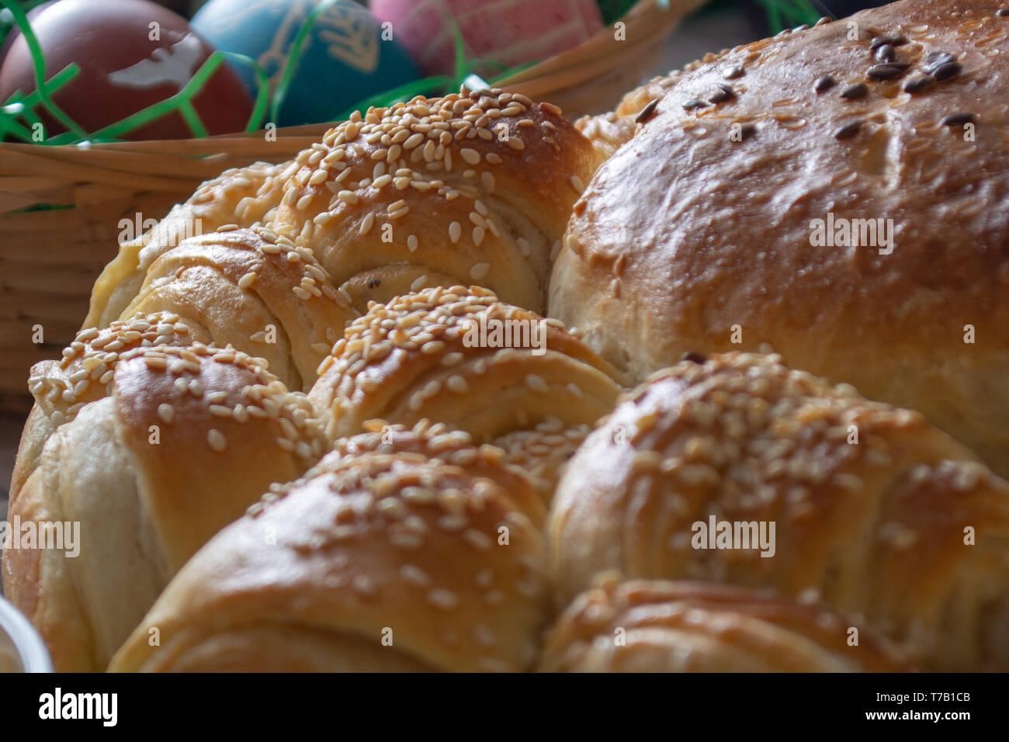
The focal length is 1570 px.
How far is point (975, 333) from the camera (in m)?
0.264
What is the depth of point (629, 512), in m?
0.237
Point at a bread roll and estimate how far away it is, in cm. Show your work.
Pixel: (358, 578)
Edge pixels: (119, 651), (543, 548)
Span in the image = sqrt((543 - 119)^2 + (651 - 548)^2) = 436 px
Physical span: about 6.5 cm
Distance from the camera = focal length * physical span / span in the image = 1570 * 6.5 / 436 = 23.4 cm
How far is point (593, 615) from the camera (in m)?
0.226
